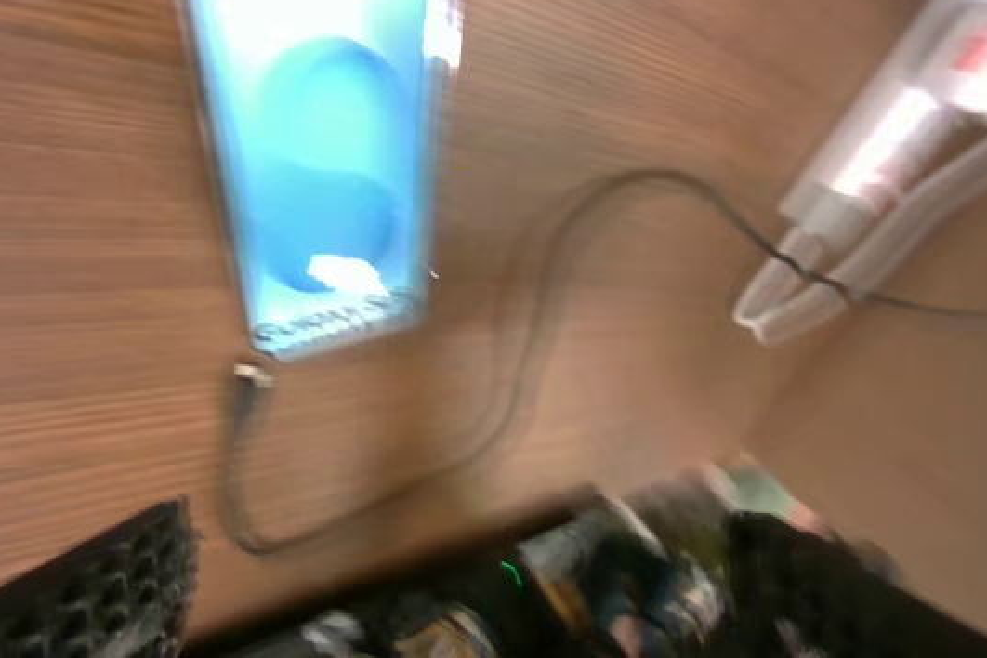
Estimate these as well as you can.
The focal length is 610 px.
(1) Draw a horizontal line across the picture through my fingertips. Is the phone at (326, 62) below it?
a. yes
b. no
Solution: b.
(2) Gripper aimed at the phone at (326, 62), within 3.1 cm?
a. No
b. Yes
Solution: a.
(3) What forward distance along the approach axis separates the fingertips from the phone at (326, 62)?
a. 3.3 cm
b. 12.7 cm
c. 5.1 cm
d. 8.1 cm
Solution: b.
